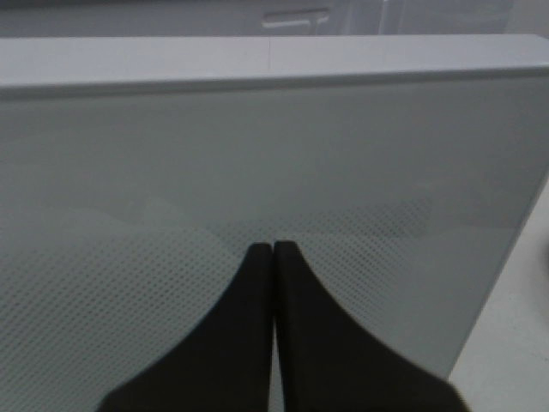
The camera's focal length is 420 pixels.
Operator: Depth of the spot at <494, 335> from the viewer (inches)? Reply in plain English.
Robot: The z-distance from the camera to the spot at <494, 335> is 13.6in.
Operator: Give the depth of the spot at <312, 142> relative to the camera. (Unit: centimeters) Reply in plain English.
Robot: The spot at <312, 142> has a depth from the camera of 11.9cm.
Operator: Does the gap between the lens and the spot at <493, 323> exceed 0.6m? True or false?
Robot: false
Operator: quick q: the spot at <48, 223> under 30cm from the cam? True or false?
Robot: true
